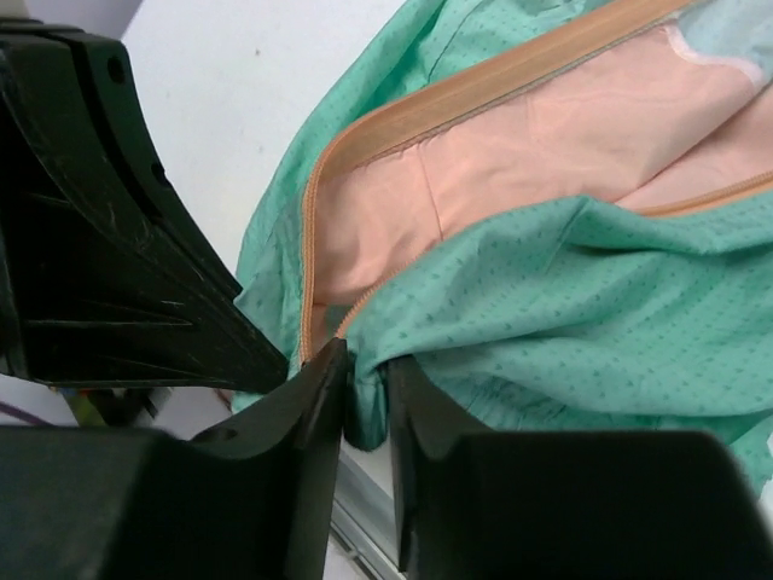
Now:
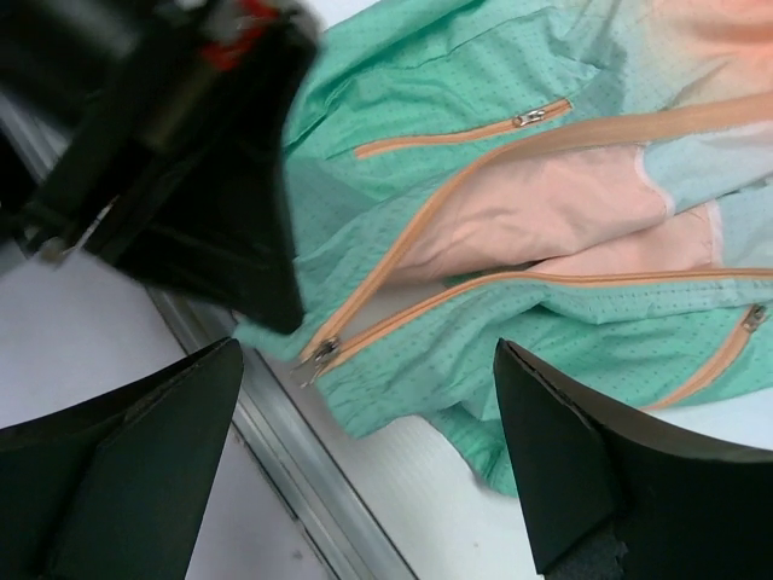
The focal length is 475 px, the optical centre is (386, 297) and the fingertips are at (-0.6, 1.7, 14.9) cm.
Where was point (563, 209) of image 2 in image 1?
[587, 139]
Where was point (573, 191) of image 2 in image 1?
[589, 114]
